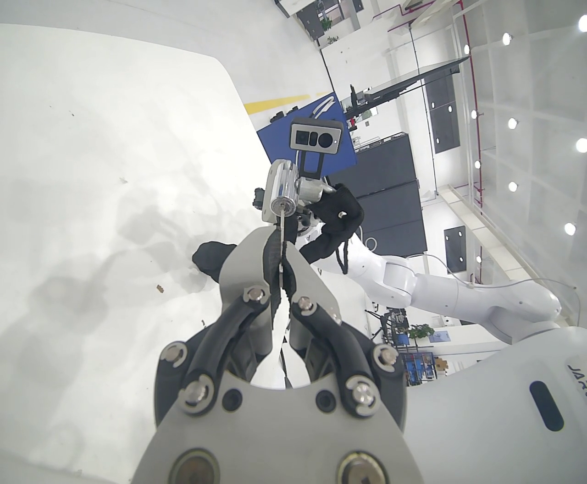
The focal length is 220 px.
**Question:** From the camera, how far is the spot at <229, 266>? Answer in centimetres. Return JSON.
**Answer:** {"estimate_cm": 10.6}

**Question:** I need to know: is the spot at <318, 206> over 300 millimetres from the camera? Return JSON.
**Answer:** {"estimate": false}

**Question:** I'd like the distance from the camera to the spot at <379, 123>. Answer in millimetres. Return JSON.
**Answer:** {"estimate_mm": 5532}

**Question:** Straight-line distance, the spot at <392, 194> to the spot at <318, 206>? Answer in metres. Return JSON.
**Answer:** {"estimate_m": 4.257}

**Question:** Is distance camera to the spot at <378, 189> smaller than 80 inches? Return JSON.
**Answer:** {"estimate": false}

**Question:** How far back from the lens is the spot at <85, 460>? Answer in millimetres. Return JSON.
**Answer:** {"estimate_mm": 155}

